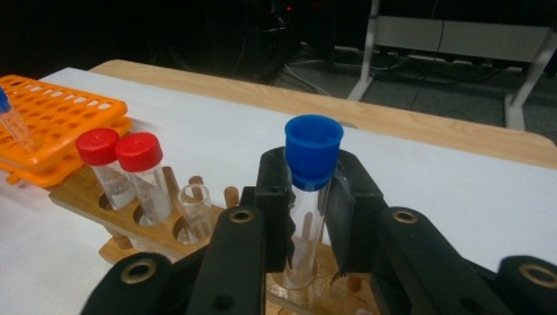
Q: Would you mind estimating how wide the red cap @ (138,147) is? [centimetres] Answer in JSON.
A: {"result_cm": 2.0}
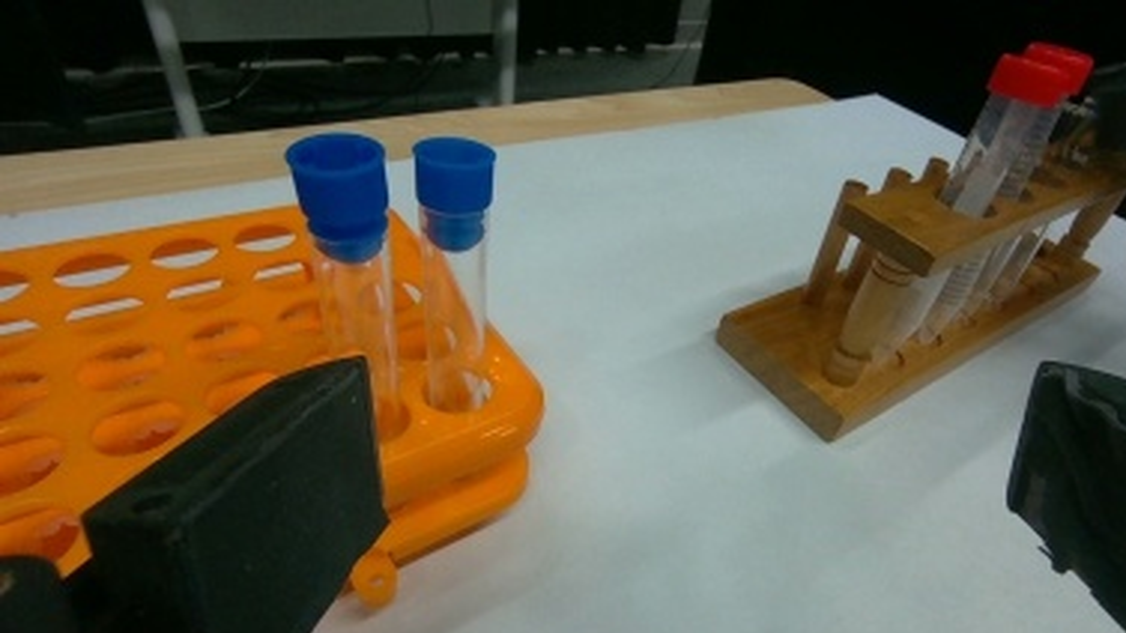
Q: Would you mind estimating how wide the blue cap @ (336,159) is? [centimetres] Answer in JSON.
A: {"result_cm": 1.4}
